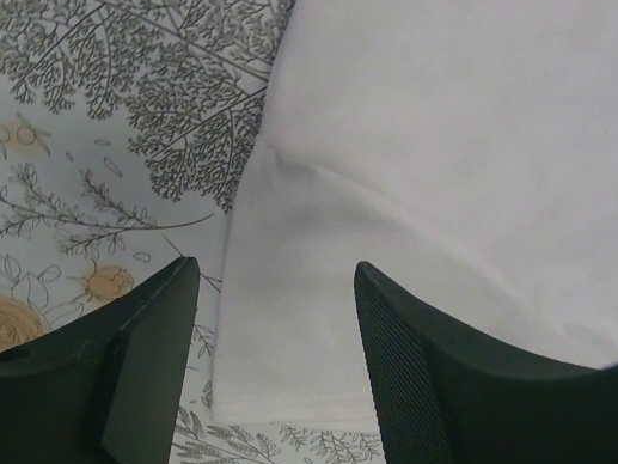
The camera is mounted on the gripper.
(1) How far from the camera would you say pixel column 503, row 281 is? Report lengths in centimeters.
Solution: 20.3 cm.
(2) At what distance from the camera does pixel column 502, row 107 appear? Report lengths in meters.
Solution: 0.171 m.
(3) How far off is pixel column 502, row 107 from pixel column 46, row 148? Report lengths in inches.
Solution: 6.6 in.
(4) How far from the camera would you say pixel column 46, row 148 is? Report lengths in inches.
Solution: 6.6 in.
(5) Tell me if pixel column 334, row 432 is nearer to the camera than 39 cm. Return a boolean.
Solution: True
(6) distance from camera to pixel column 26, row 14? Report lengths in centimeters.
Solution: 14.7 cm.
